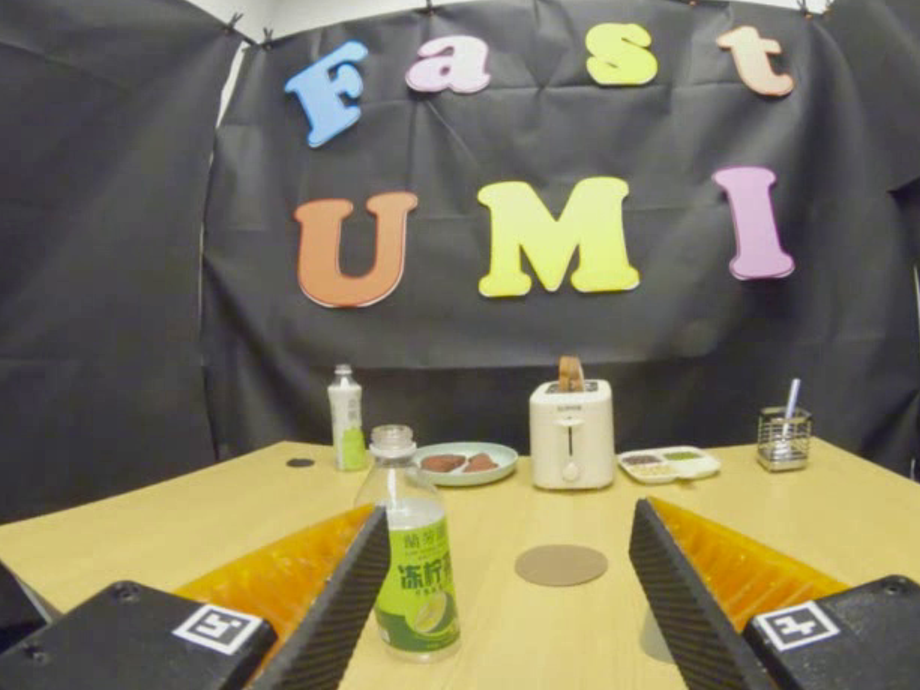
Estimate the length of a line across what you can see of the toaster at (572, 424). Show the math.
Actual span ≈ 12.8 cm
Edge pixels: (529, 427), (614, 422)
Span in pixels = √((614 - 529)² + (427 - 422)²) = 85 px
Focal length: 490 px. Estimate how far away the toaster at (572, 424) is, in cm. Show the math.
Depth = focal length · actual span / span in pixels = 490 · 12.8 / 85 = 73.8 cm
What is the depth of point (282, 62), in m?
1.175
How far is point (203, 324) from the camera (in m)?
1.068
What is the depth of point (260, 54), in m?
1.162
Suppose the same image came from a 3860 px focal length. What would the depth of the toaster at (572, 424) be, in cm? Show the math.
Depth = focal length · actual span / span in pixels = 3860 · 12.8 / 85 = 581.3 cm
